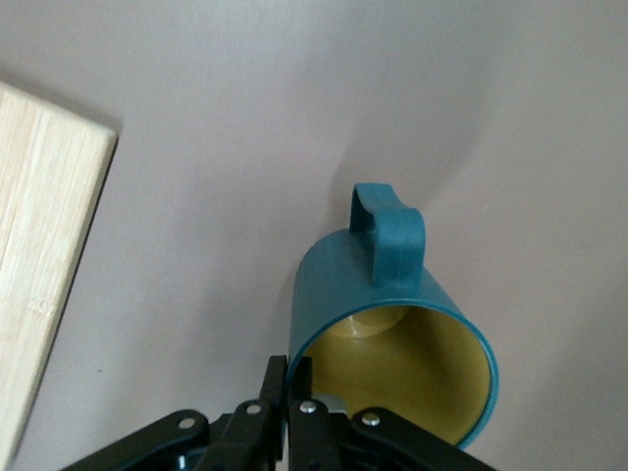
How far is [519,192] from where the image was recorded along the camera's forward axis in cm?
30.2

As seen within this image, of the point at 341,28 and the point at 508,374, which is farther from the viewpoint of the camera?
the point at 508,374

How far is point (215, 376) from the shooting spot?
12.96 inches

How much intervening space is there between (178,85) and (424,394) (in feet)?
0.786

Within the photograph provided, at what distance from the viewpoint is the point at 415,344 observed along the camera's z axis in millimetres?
207

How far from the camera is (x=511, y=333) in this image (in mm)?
347

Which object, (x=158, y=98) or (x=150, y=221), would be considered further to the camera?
(x=150, y=221)

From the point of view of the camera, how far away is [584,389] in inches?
15.04

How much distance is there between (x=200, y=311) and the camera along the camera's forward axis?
30.8 centimetres

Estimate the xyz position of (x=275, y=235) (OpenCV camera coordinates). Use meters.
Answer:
(-0.032, -0.001, 0.298)

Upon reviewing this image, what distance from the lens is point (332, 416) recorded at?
12.0 centimetres

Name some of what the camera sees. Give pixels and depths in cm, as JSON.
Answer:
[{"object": "cup", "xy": [392, 285], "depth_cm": 13.3}]

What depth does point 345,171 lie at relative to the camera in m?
0.286

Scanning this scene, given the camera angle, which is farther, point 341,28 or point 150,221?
point 150,221

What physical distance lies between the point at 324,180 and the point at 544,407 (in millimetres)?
329

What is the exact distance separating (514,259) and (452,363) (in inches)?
7.41

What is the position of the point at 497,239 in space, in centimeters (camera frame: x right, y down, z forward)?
(15.2, 0.2, 31.8)

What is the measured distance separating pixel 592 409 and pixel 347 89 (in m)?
0.410
